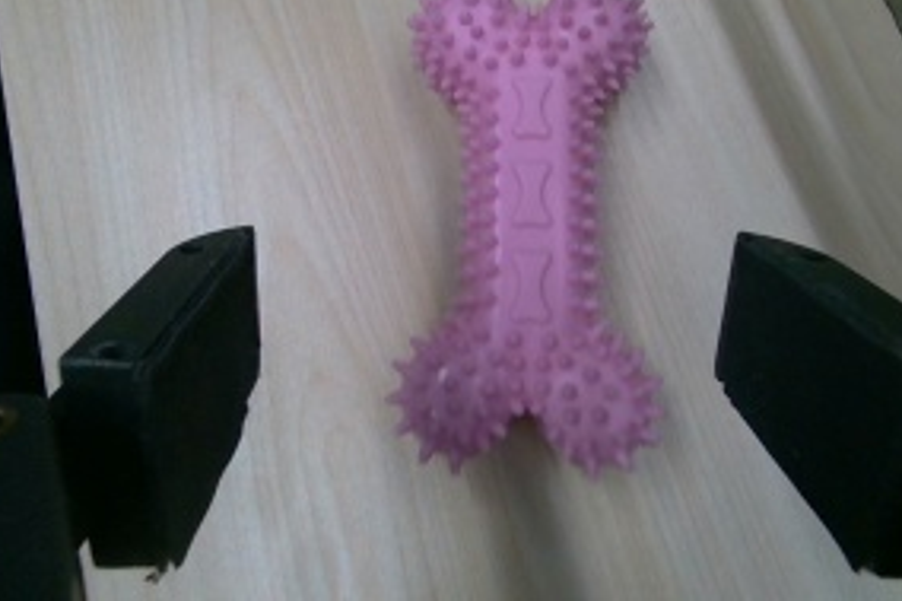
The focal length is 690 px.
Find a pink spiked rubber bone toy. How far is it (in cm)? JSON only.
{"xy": [522, 354], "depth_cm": 14.4}
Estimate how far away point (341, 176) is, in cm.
18.8
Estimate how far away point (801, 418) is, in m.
0.082
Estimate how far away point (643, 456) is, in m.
0.165
